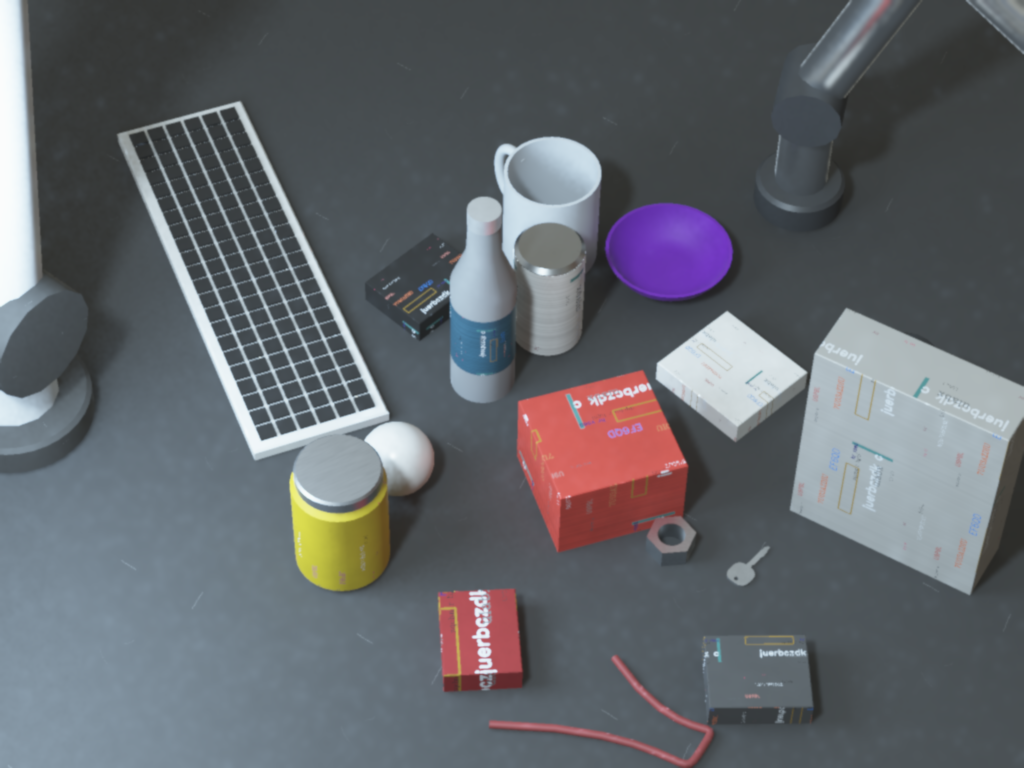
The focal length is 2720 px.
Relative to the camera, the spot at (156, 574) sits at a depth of 2.39 m.
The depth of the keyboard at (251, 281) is 2.59 m.
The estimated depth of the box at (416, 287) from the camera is 2.58 m.
